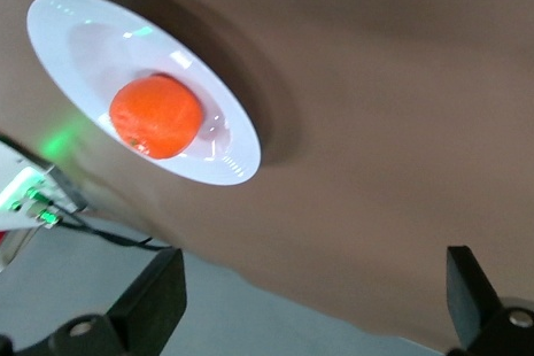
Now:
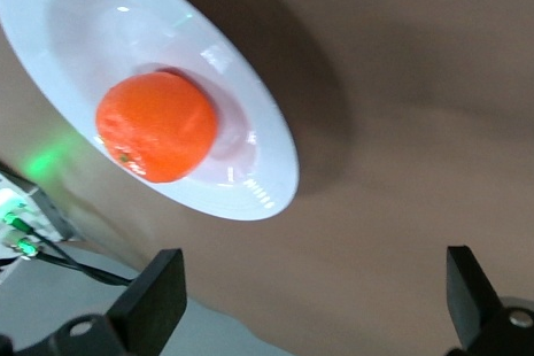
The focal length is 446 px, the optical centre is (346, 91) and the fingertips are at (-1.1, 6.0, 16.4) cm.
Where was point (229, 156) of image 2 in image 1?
[212, 137]
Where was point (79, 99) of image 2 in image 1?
[94, 98]
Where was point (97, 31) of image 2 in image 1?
[106, 50]
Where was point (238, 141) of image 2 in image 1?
[217, 126]
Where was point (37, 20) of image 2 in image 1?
[61, 43]
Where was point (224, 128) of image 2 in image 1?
[206, 116]
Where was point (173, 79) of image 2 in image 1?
[166, 82]
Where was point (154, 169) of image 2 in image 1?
[155, 149]
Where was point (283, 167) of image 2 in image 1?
[249, 145]
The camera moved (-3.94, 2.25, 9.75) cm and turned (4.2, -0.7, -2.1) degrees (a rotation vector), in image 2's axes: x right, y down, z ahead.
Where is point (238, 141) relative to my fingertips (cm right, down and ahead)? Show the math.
Match in image 1: (217, 126)
Lens distortion: small
Without the rotation = (217, 126) rotated by (-4.2, 0.7, 2.1) degrees = (220, 154)
Parallax in x = 220 - 238 = -18 px
Pixels from centre = 220 - 346 = -126 px
Depth = (focal length * move right - pixels from centre * move ahead) / parallax = (446 * (-3.94) - (-126) * 9.75) / (-18) = (-1757.24 - (-1228.5)) / (-18) = -528.74 / (-18) = 29.4 cm
Right of the camera = (x - centre x) * depth / focal length = (238 - 346) * 29.4 / 446 = -7.1 cm
Down from the camera = (y - centre y) * depth / focal length = (141 - 91) * 29.4 / 446 = 3.3 cm
From the fingertips = (right, down, depth) - fingertips = (-7.1, 3.3, 29.4) - (-1.1, 6.0, 16.4) = (-6.0, -2.7, 13.0) cm
Between the fingers? no
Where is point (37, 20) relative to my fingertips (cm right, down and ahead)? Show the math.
Match in image 1: (61, 43)
Lens distortion: small
Without the rotation = (61, 43) rotated by (-4.2, 0.7, 2.1) degrees = (72, 66)
Parallax in y = 66 - 20 = 46 px
Pixels from centre = 66 - 91 = -25 px
Depth = (focal length * move down - pixels from centre * move ahead) / parallax = (446 * 2.25 - (-25) * 9.75) / 46 = (1003.5 - (-243.75)) / 46 = 1247.25 / 46 = 27.1 cm
Right of the camera: about -19.0 cm
Down from the camera: about -4.4 cm
From the fingertips = (right, down, depth) - fingertips = (-19.0, -4.4, 27.1) - (-1.1, 6.0, 16.4) = (-17.9, -10.4, 10.7) cm
Between the fingers? no
